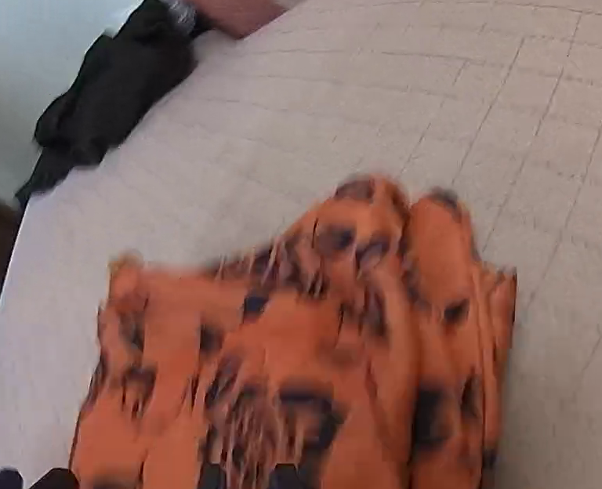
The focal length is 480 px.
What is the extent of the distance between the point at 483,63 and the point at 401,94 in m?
0.06

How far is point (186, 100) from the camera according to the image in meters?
0.55

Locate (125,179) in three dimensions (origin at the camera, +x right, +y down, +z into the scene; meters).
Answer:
(-0.206, -0.085, 0.548)

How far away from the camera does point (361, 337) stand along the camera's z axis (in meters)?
0.16

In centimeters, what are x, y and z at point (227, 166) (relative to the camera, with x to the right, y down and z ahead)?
(-6.1, -6.8, 40.5)

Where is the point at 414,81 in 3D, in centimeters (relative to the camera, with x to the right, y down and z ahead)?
(8.0, -11.7, 31.9)

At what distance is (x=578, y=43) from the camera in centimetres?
24.6

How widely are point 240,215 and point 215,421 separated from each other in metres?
0.20

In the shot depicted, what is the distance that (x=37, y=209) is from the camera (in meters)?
0.77

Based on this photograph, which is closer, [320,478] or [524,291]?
[320,478]

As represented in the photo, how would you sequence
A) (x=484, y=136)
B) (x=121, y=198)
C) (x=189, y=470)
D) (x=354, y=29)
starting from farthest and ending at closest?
(x=121, y=198), (x=354, y=29), (x=484, y=136), (x=189, y=470)

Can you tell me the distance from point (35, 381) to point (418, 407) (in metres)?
0.44

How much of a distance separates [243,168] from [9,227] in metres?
1.02

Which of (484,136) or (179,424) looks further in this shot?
(484,136)

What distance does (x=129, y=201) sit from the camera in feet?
1.66

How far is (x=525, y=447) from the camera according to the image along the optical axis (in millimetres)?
153

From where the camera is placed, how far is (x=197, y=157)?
45.3cm

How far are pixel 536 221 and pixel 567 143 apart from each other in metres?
0.05

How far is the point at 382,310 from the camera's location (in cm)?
16.2

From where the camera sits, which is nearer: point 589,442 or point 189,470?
point 589,442

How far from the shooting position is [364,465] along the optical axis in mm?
128

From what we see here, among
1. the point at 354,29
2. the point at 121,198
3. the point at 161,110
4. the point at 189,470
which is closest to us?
the point at 189,470

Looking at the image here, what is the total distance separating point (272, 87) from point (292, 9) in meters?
0.17
